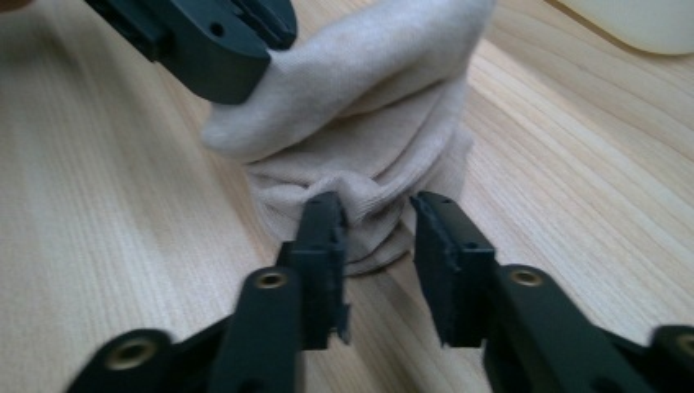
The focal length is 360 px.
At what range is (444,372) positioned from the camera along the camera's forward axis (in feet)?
0.32

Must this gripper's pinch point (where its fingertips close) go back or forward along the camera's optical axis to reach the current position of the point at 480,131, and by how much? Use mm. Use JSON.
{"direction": "forward", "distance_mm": 23}

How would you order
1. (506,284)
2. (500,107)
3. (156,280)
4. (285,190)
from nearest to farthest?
(506,284) → (285,190) → (156,280) → (500,107)

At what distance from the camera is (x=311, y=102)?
7.9cm

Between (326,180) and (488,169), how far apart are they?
70mm

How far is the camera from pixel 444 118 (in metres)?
0.09

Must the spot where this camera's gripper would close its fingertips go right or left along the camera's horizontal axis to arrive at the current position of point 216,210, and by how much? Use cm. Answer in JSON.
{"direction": "left", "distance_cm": 5.4}

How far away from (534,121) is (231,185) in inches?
4.61

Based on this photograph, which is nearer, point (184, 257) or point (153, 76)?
point (184, 257)

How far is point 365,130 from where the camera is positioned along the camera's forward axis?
87mm

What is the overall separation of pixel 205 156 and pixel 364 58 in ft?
0.28

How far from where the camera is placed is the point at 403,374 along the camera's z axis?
0.321 feet

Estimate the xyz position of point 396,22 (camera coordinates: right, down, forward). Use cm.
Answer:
(1.0, -3.6, 7.3)

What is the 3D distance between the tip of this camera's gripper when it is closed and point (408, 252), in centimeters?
1.6

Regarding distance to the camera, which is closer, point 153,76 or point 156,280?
point 156,280

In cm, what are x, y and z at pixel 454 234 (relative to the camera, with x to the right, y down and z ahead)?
(2.1, 0.8, 7.0)

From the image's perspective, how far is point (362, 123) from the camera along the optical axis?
0.09 m

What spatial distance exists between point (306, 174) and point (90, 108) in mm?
121

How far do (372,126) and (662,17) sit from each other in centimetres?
13.4

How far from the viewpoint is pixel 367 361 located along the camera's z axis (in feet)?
0.33

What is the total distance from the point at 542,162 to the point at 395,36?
0.278 ft

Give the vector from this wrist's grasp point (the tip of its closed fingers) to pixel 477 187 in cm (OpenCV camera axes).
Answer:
(3.7, -1.0, 1.2)

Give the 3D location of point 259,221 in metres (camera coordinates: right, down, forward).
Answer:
(-0.030, 0.009, 0.121)

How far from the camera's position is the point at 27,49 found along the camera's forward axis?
0.557 feet

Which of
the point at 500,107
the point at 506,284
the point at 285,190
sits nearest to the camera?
the point at 506,284

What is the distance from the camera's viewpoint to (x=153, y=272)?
115 mm

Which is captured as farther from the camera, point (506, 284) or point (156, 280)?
point (156, 280)
